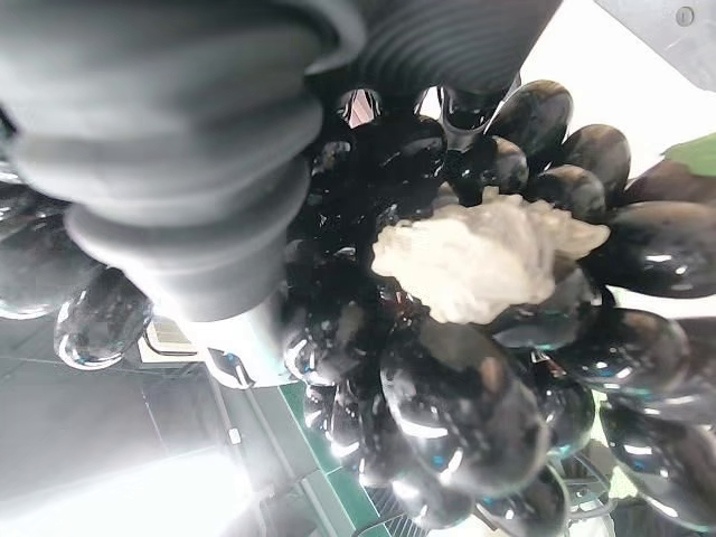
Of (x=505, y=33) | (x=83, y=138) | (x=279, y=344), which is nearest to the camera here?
(x=83, y=138)

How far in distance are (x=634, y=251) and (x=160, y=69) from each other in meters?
0.094

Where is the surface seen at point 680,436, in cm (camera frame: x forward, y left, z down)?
(8.2, -8.0, 3.6)

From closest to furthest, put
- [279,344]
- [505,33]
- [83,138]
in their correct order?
1. [83,138]
2. [505,33]
3. [279,344]

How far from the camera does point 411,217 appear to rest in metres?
0.083

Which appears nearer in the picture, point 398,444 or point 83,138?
point 83,138

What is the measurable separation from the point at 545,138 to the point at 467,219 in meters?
0.051

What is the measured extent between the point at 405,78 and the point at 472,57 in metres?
0.013

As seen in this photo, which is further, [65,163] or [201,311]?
[201,311]

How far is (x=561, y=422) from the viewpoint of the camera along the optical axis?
8.6cm

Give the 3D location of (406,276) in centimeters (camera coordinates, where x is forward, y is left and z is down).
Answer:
(7.4, -1.4, -0.2)

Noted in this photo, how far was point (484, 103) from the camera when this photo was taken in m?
0.085

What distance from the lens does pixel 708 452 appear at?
8.1 centimetres

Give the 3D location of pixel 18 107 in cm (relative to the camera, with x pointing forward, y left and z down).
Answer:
(4.2, 3.9, -2.1)

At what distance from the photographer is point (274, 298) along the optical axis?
8.0 centimetres

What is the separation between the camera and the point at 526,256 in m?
0.067

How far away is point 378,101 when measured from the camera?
91 mm

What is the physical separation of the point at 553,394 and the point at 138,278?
0.095 m

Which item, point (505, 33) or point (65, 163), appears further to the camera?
point (505, 33)

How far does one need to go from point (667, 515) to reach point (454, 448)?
0.246ft

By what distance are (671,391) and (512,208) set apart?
4.9 cm

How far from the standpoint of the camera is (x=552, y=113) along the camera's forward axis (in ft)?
0.317

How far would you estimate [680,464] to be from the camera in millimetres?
81
